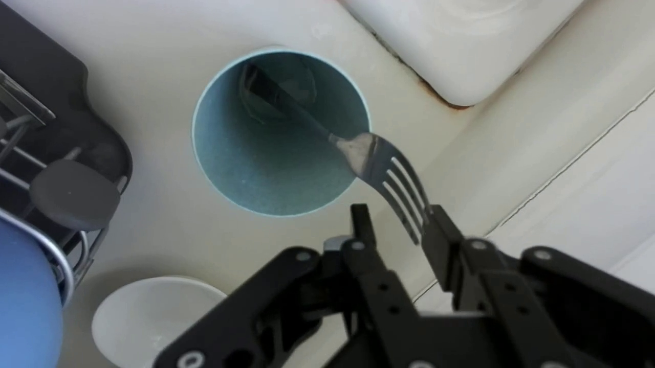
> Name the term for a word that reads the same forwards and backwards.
A palindrome
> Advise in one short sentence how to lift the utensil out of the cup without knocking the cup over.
Grip it firmly near its exposed end and draw it out slowly along the direction it leans.
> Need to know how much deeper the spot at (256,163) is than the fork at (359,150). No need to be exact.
Approx. 0.06 m
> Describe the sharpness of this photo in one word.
Soft
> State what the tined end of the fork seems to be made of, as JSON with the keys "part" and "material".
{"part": "tined end of the fork", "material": "metal"}
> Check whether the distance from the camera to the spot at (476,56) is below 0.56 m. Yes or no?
Yes
